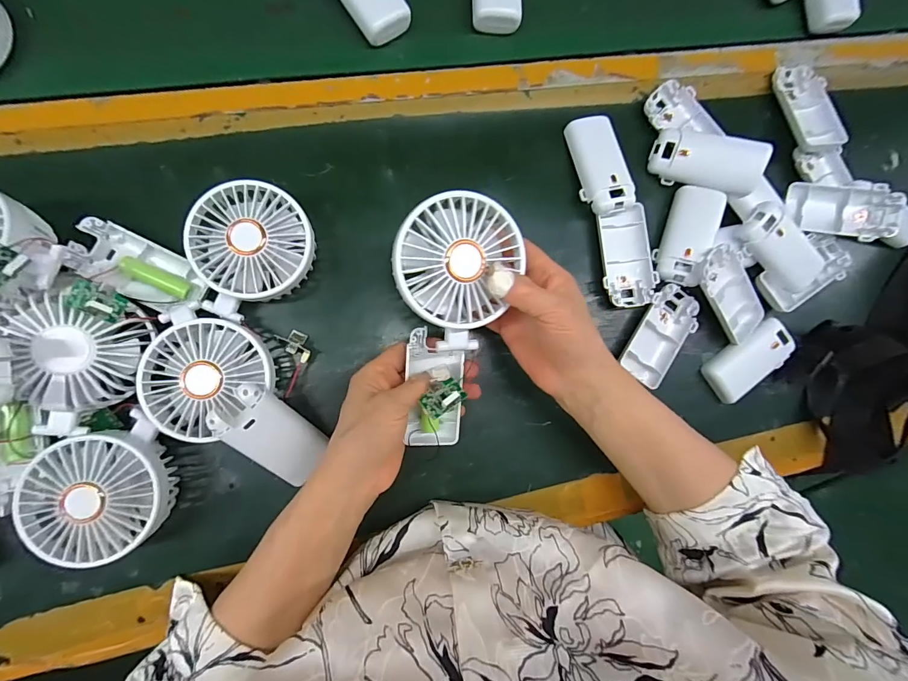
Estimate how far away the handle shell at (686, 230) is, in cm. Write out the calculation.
Edge pixels: (704, 188), (673, 283)
Actual size ~ 9.3 cm
Size in the image = sqrt((704 - 673)**2 + (283 - 188)**2) = 100 px
Focal length ~ 400 px
Distance = focal length * actual size / size in the image = 400 * 9.3 / 100 = 37.2 cm
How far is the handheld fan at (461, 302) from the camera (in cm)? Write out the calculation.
Edge pixels: (451, 190), (451, 446)
Actual size ~ 17.7 cm
Size in the image = 446 - 190 = 256 px
Distance = focal length * actual size / size in the image = 400 * 17.7 / 256 = 27.7 cm
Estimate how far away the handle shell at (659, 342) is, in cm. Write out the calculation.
Edge pixels: (687, 294), (633, 376)
Actual size ~ 9.1 cm
Size in the image = sqrt((687 - 633)**2 + (376 - 294)**2) = 98 px
Distance = focal length * actual size / size in the image = 400 * 9.1 / 98 = 37.1 cm
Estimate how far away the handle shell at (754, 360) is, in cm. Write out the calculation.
Edge pixels: (712, 389), (787, 330)
Actual size ~ 9.3 cm
Size in the image = sqrt((787 - 712)**2 + (389 - 330)**2) = 95 px
Distance = focal length * actual size / size in the image = 400 * 9.3 / 95 = 39.2 cm
